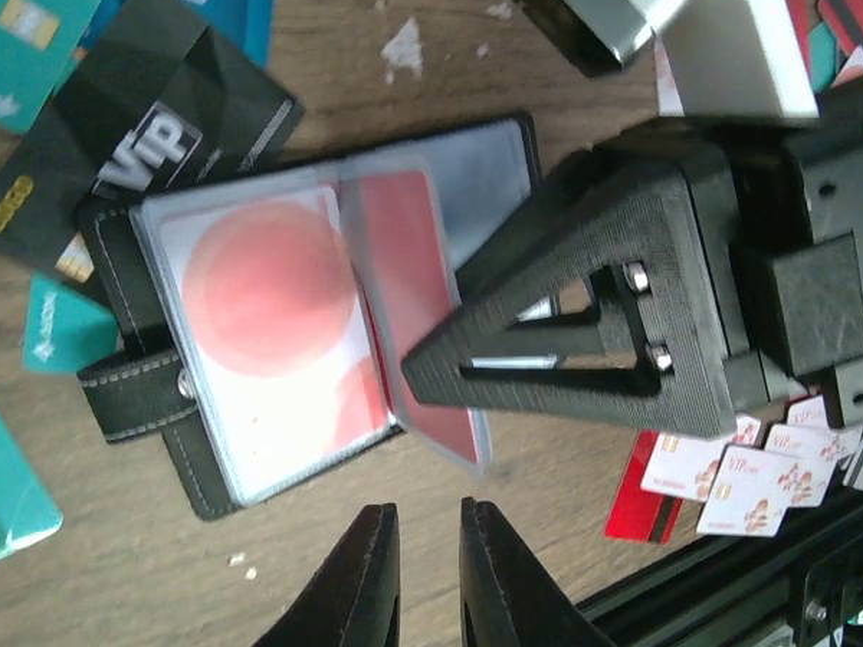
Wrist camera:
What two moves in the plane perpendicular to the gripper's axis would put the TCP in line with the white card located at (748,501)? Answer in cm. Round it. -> right 19 and down 16
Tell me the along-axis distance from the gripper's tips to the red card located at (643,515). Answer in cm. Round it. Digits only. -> 15
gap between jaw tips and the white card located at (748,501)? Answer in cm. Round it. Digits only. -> 32
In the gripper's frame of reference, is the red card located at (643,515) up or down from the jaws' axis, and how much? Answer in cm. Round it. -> down 14
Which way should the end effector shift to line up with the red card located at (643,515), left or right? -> right
